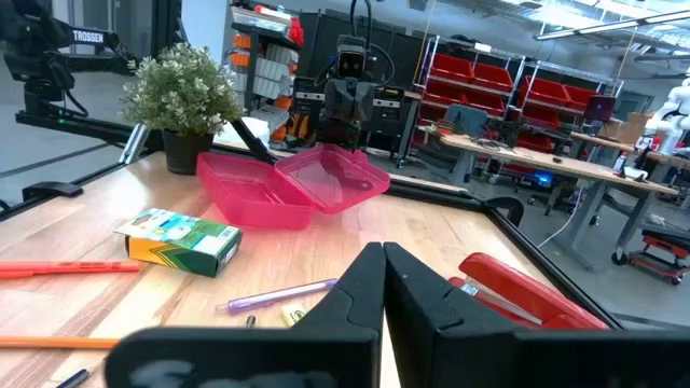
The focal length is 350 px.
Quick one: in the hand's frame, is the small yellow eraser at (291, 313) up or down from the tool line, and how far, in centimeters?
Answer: down 17.3 cm
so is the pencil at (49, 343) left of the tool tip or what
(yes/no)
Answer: yes
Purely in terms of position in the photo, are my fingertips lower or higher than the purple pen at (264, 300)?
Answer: higher
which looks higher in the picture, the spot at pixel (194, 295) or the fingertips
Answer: the fingertips
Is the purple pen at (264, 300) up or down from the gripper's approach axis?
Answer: down
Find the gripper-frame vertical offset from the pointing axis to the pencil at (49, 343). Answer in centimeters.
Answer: down 13.9 cm
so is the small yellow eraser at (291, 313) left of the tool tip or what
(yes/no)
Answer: yes
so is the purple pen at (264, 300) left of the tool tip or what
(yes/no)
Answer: yes
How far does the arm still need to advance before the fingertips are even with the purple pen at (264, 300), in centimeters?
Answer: ~19.8 cm
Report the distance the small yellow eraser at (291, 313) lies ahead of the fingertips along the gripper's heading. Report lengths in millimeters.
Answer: ~183 mm
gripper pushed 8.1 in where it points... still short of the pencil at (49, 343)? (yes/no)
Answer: no
